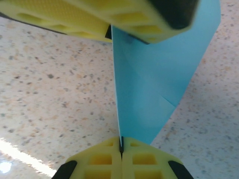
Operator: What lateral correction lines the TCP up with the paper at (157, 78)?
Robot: 2.9cm to the right
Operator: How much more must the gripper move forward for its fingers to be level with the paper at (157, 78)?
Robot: 4.5cm
